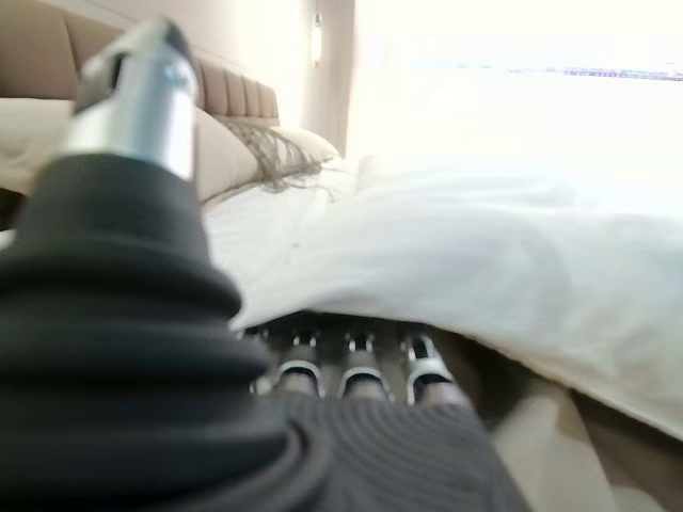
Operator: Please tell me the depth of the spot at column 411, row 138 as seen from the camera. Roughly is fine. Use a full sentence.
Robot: In this image, the depth of the spot at column 411, row 138 is roughly 3.4 metres.
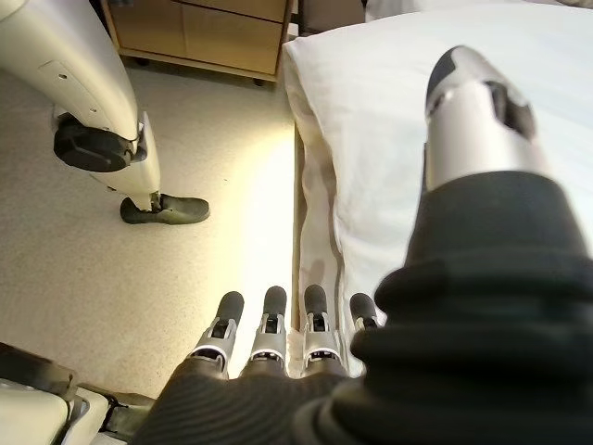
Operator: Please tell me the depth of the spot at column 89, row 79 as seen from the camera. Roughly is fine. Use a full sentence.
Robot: In this image, the depth of the spot at column 89, row 79 is roughly 0.3 metres.
